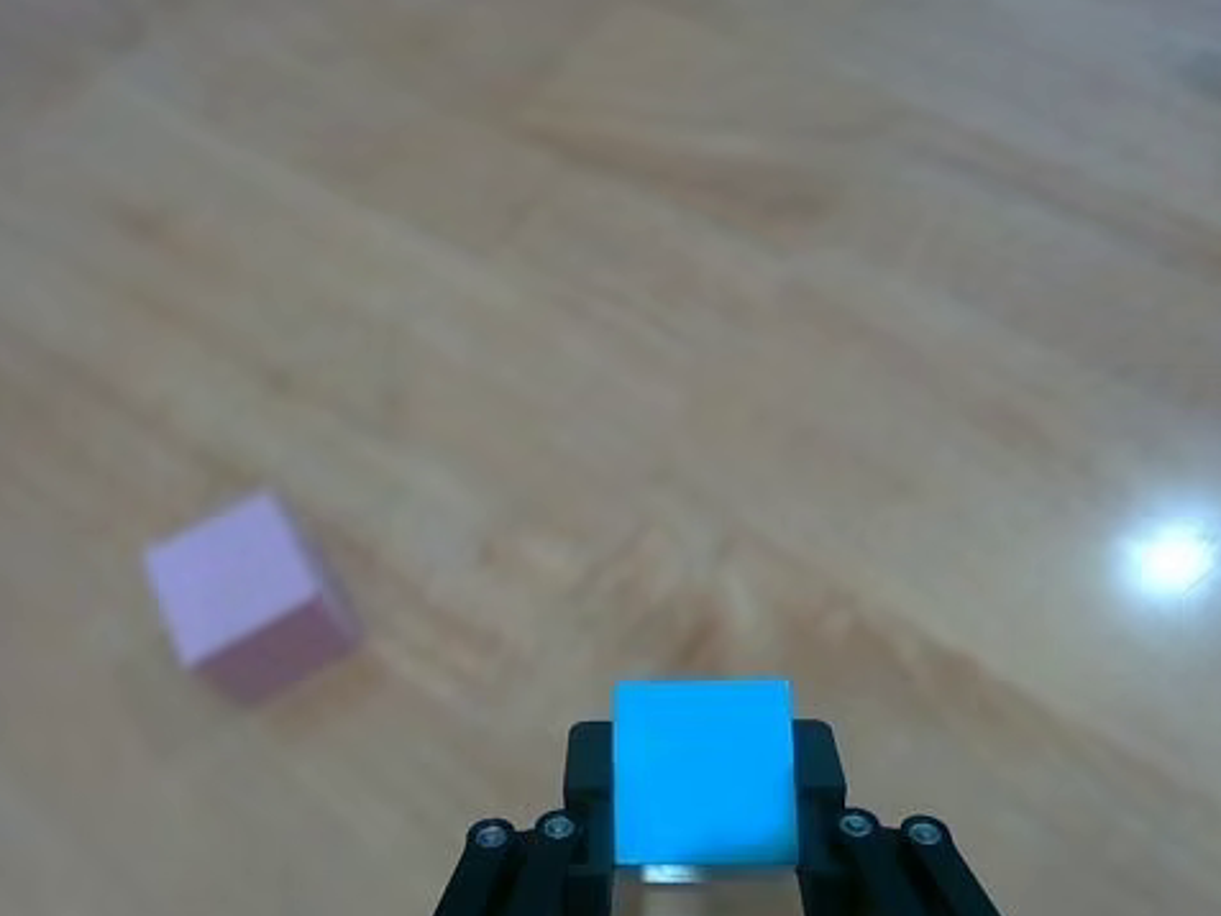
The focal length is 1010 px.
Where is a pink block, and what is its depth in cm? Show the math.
Position in the image: (254, 610)
Edges: (207, 520), (290, 682)
Size in the image = sqrt((290 - 207)^2 + (682 - 520)^2) = 182 px
Physical size ≈ 4.0 cm
Distance = focal length * physical size / size in the image = 1010 * 4.0 / 182 = 22.2 cm
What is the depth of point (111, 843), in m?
0.211
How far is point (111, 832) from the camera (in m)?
0.212
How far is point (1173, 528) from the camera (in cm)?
23.3
